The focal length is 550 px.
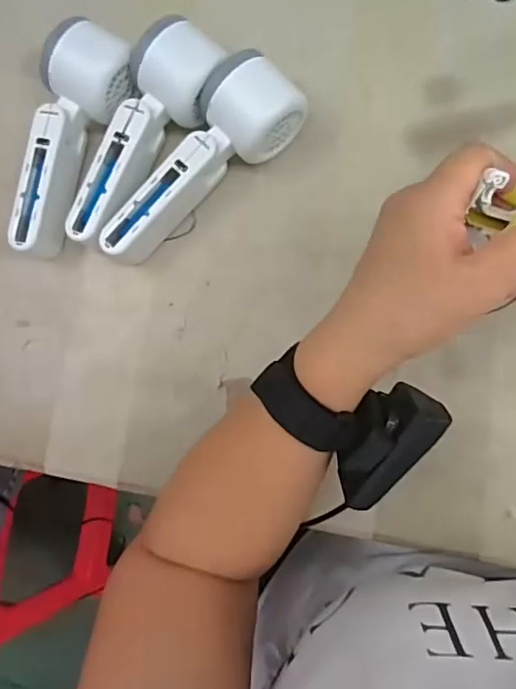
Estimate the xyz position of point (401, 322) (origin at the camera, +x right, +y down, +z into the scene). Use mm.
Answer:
(67, -11, 259)

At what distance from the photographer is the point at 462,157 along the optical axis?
251mm

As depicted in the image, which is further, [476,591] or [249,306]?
[249,306]

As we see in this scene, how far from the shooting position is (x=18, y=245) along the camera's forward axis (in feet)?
1.214

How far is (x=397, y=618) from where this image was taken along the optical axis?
0.266m

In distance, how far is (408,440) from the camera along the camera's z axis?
0.293 m

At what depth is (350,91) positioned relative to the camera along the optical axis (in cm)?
39.0

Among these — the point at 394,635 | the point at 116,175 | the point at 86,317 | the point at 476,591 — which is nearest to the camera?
the point at 394,635

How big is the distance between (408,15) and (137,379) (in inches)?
13.04

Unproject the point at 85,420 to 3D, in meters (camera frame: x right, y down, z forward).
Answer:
(-0.124, 0.054, 0.396)

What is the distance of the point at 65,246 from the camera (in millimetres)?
402

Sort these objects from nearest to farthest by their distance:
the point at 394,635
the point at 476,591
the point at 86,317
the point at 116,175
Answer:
the point at 394,635 < the point at 476,591 < the point at 116,175 < the point at 86,317

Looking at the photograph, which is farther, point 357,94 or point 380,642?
point 357,94

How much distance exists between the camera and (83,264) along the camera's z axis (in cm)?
40.5

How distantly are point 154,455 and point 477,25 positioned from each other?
15.14 inches

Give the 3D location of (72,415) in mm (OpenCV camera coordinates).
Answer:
(-134, 51, 398)

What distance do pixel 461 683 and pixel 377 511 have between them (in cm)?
14.3

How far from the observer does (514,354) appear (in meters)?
0.373

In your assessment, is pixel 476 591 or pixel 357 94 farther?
pixel 357 94

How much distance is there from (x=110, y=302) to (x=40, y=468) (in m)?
0.127

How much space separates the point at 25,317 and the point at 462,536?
1.111 feet

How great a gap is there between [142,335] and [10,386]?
103 mm

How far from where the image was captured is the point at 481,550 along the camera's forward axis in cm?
36.7
